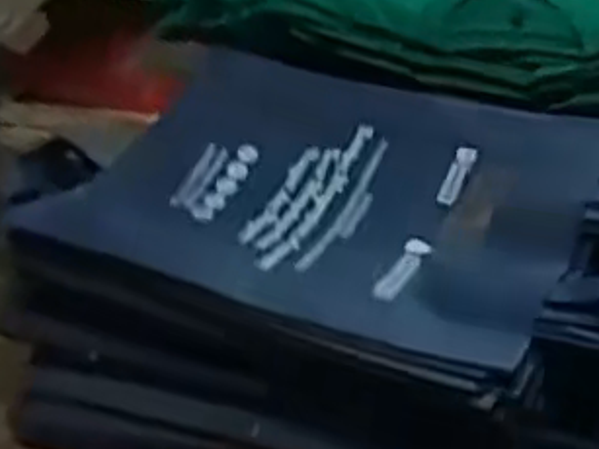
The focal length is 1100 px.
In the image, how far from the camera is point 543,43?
104.0 centimetres

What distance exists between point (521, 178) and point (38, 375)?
0.386m

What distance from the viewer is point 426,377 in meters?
0.738

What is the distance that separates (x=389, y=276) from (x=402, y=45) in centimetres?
31.6

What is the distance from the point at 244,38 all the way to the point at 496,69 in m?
0.279

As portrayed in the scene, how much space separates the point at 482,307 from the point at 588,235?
0.099 m

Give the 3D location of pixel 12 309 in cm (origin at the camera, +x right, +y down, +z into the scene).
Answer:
(-21.7, 6.4, 85.8)

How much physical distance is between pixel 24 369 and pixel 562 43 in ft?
1.871

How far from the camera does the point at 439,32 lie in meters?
1.044

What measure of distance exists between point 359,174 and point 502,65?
254 millimetres

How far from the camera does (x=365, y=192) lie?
2.814ft

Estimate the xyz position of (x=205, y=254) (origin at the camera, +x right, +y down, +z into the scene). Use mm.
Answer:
(-75, 24, 893)

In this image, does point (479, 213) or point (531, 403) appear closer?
point (531, 403)

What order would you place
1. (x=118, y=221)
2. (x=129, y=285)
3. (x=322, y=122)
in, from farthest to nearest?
(x=322, y=122) → (x=118, y=221) → (x=129, y=285)

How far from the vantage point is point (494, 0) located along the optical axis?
1.075 metres

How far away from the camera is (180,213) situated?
90.0 cm

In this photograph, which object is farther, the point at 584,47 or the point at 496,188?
the point at 584,47

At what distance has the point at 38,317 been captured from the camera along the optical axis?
83.8cm

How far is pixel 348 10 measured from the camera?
41.79 inches

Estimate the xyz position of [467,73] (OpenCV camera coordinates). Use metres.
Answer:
(0.161, -0.145, 1.052)

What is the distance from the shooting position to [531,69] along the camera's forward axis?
104.2 centimetres

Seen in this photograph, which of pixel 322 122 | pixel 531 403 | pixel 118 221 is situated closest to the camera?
pixel 531 403
